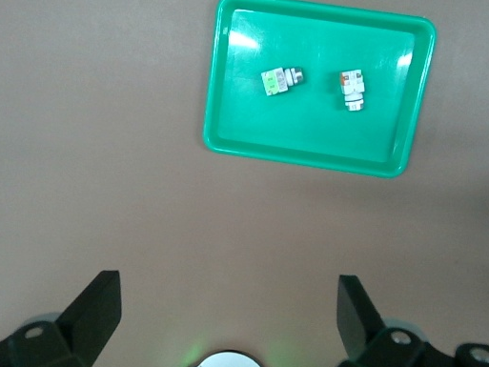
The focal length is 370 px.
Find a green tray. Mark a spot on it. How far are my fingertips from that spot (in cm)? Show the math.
Where the fingertips would meet: at (229, 296), depth ≈ 16.4 cm
Green tray: at (215, 113), depth ≈ 61.8 cm
Ahead = object depth - fingertip depth = 61.8 - 16.4 = 45.4 cm
Right of the fingertips ≈ -5.1 cm
Down from the fingertips ≈ -13.4 cm
Straight-line distance = √(ahead² + right² + down²) = √(45.4² + (-5.1)² + (-13.4)²) = 47.6 cm
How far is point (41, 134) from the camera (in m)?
0.65
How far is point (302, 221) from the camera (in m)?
0.66
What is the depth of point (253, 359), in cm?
73.1
